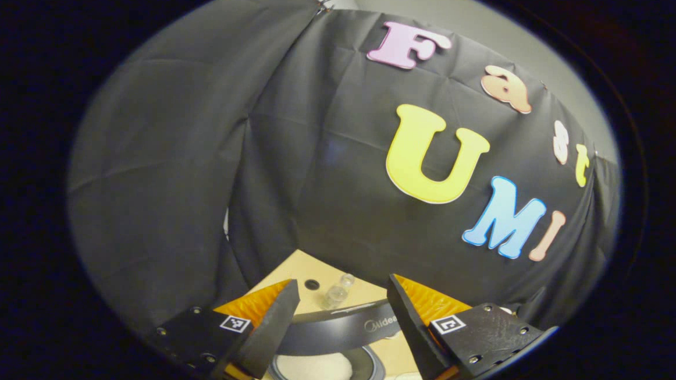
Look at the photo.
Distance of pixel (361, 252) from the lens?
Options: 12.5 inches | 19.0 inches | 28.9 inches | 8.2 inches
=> 28.9 inches
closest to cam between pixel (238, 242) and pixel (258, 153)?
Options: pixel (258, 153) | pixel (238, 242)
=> pixel (258, 153)
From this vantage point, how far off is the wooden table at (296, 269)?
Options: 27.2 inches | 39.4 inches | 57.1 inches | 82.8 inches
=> 27.2 inches
